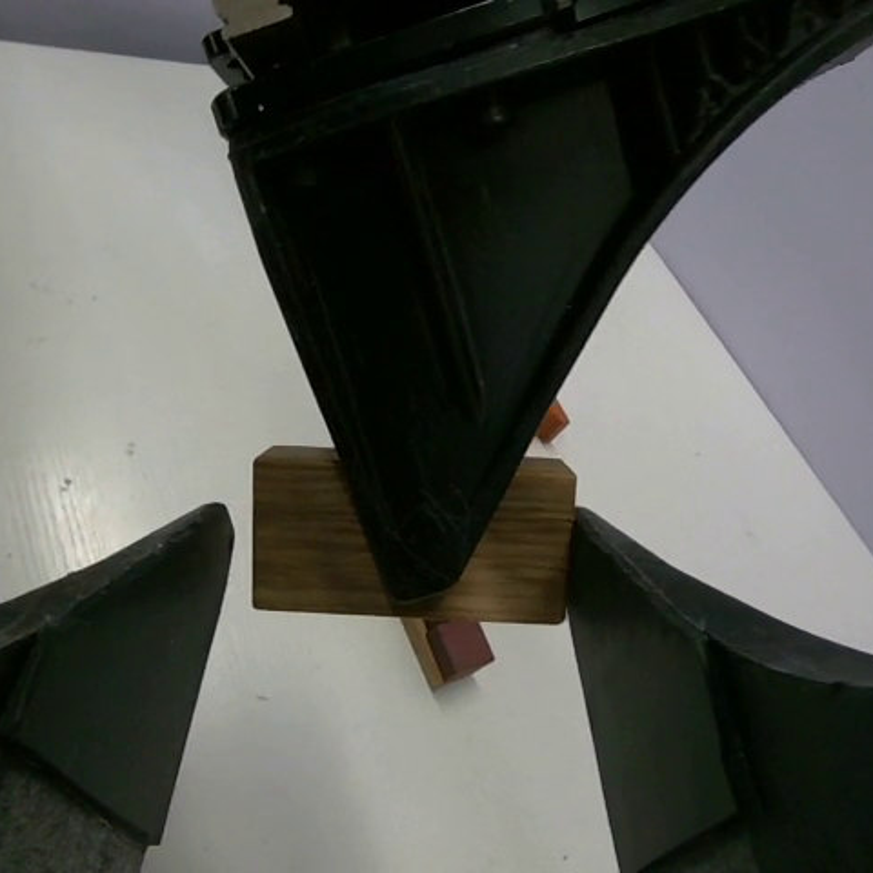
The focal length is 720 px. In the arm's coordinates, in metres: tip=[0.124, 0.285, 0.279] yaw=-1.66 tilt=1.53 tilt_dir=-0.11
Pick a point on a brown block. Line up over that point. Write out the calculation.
Brown block: pixel (313, 559)
Where the gripper would land: (391, 523)
Gap right in the picture ≈ -0.016 m
Gap up in the picture ≈ -0.012 m
Picture right, in the arm's axes = (cos(yaw), sin(yaw)) = (cos(-1.66), sin(-1.66)) = (-0.089, -0.996)
Picture up, in the arm's axes = (-sin(yaw), cos(yaw)) = (0.996, -0.089)
Move = gap right · picture right + gap up · picture up = -0.016 · (-0.089, -0.996) + (-0.012) · (0.996, -0.089) = (-0.011, 0.017) m
Goal = tip + move = (0.124, 0.285) + (-0.011, 0.017) = (0.113, 0.302) m
Distance to move = √((-0.011)² + 0.017²) = 0.02025 m
Lined up before the move (within 0.02 m)? 0.02025 ≥ 0.02, so no
